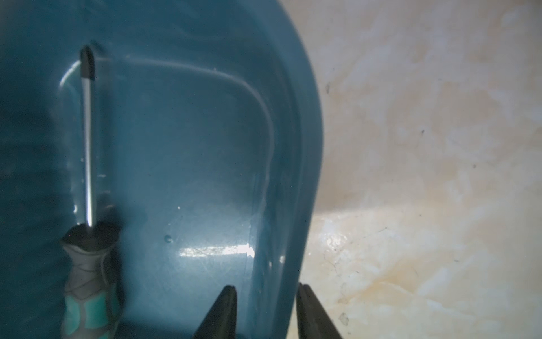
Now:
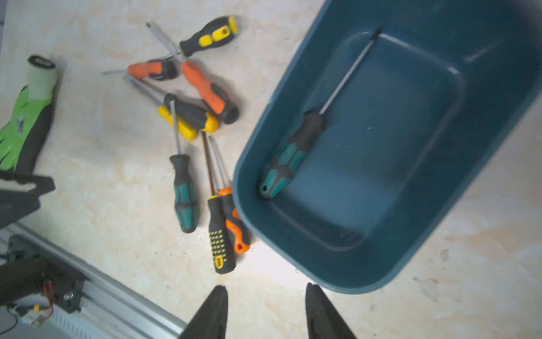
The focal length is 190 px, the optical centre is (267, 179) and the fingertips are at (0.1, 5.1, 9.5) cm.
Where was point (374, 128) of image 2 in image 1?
[191, 203]
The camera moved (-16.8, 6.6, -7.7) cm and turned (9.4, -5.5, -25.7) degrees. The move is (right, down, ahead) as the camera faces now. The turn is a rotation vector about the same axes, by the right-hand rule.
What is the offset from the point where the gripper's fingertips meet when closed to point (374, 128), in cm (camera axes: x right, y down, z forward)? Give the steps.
Match in image 1: (191, 203)
Lens distortion: small
With the camera's turn undone = (191, 203) rotated by (-9.4, 5.5, 25.7) degrees = (200, 202)
Disparity in x = 200 - 374 = -174 px
Pixels from centre = 200 - 267 = -67 px
Depth = (focal length × move right - pixels from centre × move ahead) / disparity = (190 × (-16.8) - (-67) × (-7.7)) / (-174) = (-3192 - 515.9) / (-174) = -3707.9 / (-174) = 21.3 cm
Right of the camera ≈ 12.1 cm
Down from the camera ≈ -5.3 cm
Offset = (right, down, depth) - fingertips = (12.1, -5.3, 21.3) - (0.1, 5.1, 9.5) = (12.0, -10.4, 11.8) cm
Would the fingertips close on that exact spot? no
